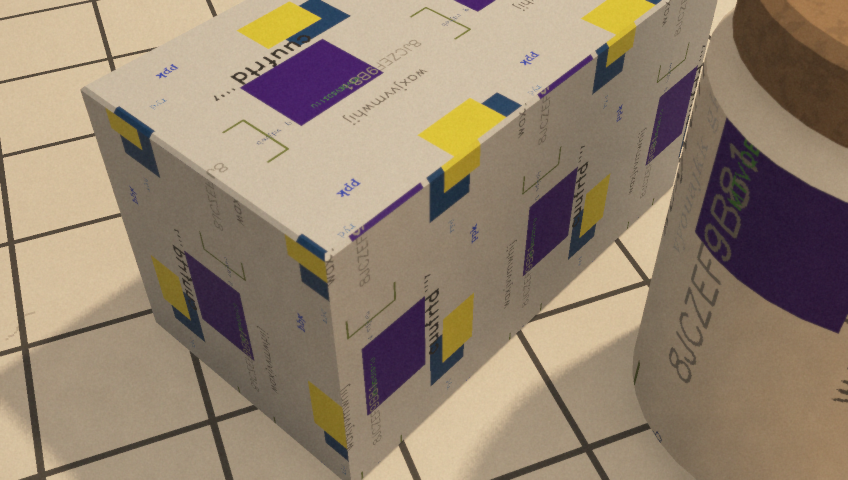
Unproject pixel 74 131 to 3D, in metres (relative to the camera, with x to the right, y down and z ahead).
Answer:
(-0.106, -0.033, 0.292)

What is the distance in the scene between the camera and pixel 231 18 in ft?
0.666

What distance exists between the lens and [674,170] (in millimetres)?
266

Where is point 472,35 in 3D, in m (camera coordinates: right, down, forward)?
(0.010, -0.042, 0.198)

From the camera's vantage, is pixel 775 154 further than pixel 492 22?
No

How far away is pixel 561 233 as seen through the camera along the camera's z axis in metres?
0.226

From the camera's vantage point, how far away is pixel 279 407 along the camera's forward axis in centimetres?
21.0

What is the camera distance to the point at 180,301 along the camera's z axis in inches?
8.53

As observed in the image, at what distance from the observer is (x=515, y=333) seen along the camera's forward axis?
0.771 ft

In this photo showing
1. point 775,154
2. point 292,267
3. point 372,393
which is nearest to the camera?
point 775,154

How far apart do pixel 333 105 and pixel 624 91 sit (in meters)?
0.069

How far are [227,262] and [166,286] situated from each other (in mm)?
40

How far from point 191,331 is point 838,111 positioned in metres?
0.148

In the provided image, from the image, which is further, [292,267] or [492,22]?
[492,22]

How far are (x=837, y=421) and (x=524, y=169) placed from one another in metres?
0.074

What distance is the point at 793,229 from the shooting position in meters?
0.148

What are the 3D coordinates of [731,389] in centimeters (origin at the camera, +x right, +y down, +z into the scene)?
(5.7, 2.8, 17.8)

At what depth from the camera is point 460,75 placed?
0.618ft

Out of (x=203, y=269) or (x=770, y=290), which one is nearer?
(x=770, y=290)

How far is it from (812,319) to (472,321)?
0.077 m

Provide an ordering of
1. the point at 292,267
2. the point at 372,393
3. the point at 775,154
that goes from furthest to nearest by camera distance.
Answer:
the point at 372,393, the point at 292,267, the point at 775,154

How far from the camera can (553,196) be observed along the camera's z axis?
0.212 meters

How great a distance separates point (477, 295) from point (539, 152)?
0.034 metres
